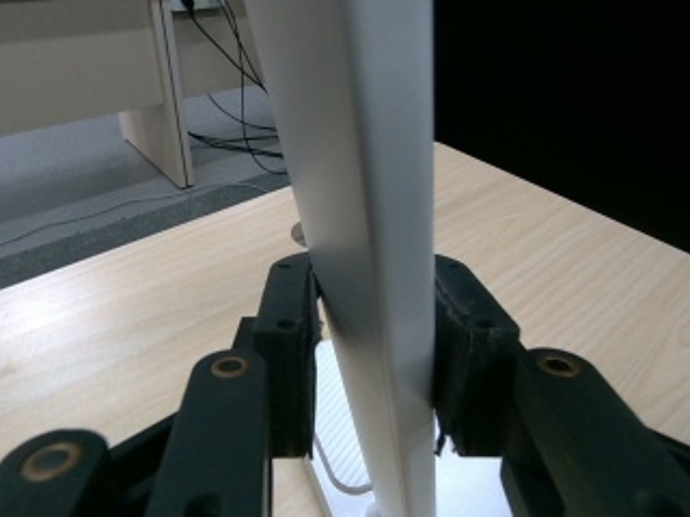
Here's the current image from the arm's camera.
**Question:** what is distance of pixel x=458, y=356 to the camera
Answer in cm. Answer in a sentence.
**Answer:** The camera sees pixel x=458, y=356 at a depth of 7.8 cm.

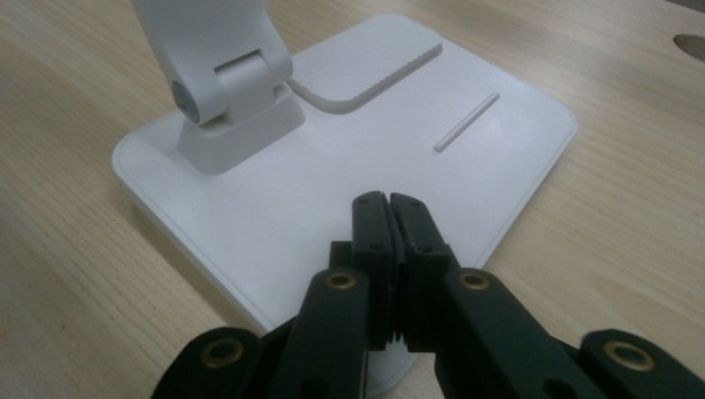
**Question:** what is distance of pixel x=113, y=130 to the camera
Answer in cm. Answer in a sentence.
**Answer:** The camera sees pixel x=113, y=130 at a depth of 15.5 cm.

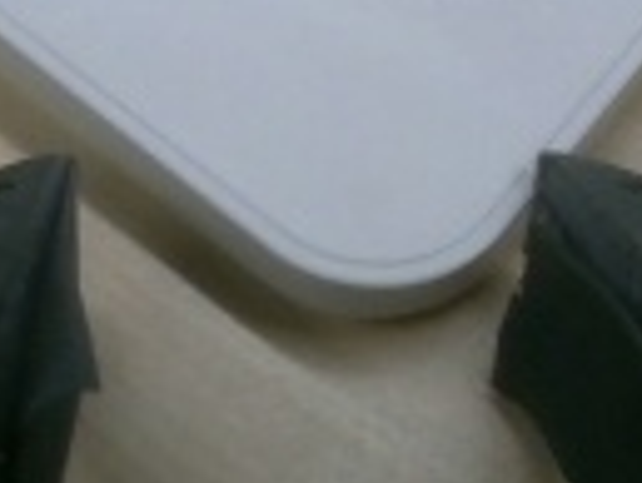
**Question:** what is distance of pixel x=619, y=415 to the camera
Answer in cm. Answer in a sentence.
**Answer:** The camera sees pixel x=619, y=415 at a depth of 7.8 cm.

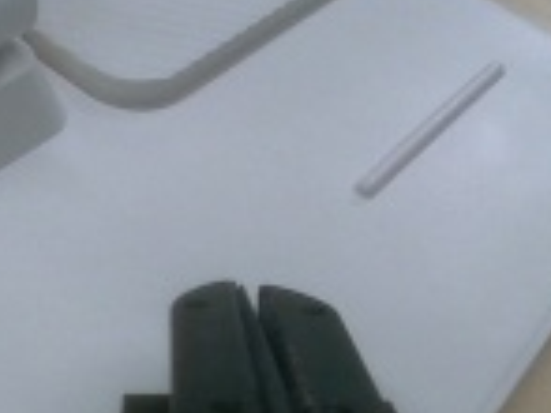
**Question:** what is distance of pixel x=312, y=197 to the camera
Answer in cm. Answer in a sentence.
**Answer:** The camera sees pixel x=312, y=197 at a depth of 14.5 cm.

